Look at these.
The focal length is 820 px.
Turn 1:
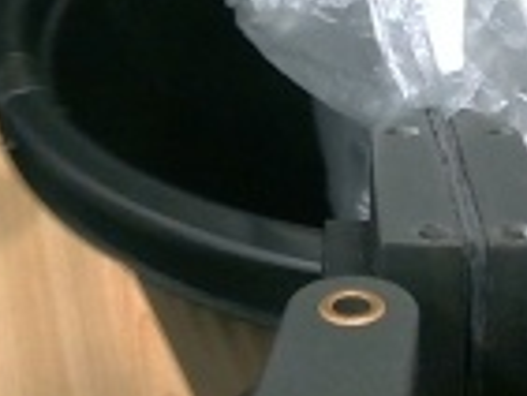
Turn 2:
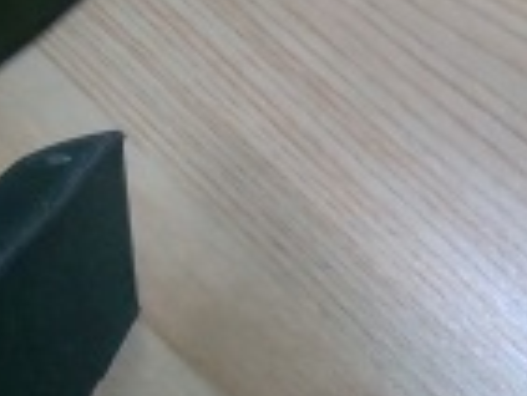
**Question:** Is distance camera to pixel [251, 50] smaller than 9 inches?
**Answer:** yes

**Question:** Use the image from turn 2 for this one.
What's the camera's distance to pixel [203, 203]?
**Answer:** 4.8 inches

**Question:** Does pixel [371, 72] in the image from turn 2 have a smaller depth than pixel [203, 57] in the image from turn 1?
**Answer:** yes

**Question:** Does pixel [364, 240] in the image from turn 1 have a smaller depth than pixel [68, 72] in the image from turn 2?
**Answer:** yes

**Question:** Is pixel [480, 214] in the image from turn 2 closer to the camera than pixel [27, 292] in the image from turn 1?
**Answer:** yes

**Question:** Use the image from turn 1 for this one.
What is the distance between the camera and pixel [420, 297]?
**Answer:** 3.2 inches

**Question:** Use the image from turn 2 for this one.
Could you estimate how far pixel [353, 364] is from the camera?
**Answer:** 4.2 inches

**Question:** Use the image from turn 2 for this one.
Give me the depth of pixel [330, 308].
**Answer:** 4.4 inches

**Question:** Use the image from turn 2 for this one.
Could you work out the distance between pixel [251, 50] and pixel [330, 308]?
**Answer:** 1.8 inches

